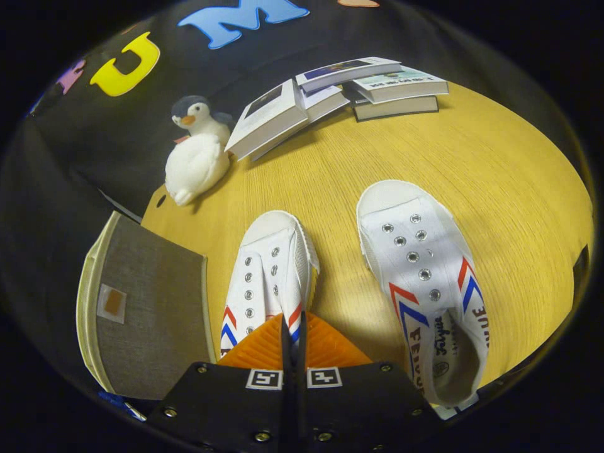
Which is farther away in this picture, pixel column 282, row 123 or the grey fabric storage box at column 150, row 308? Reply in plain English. Pixel column 282, row 123, by depth.
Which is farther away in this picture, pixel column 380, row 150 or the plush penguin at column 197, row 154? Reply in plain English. The plush penguin at column 197, row 154, by depth.
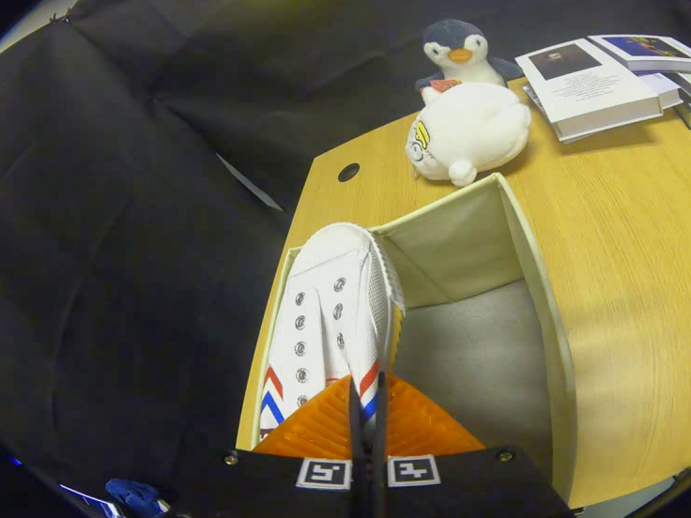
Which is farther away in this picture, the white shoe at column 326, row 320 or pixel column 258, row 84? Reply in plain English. Pixel column 258, row 84, by depth.
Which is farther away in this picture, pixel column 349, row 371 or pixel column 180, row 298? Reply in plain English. Pixel column 180, row 298, by depth.
